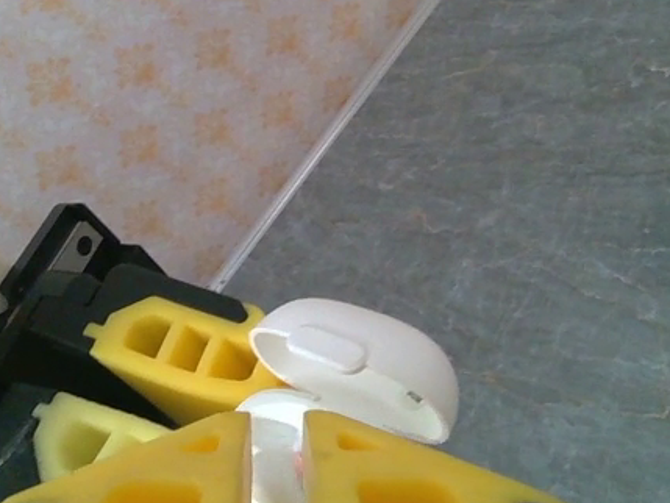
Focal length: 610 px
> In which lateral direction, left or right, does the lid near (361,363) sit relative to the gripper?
right
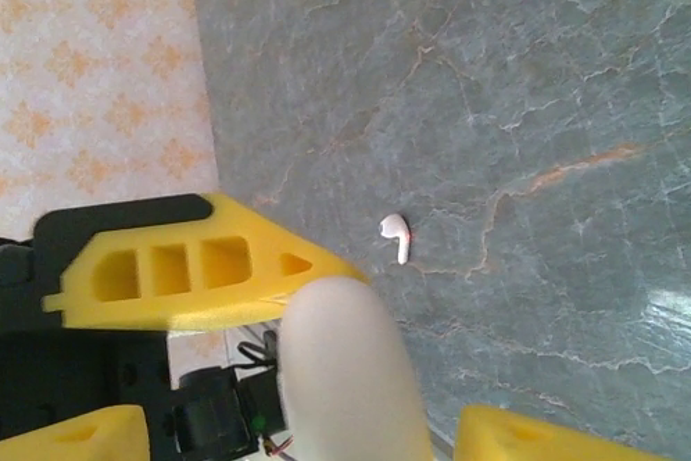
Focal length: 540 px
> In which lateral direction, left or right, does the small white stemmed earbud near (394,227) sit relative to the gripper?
right
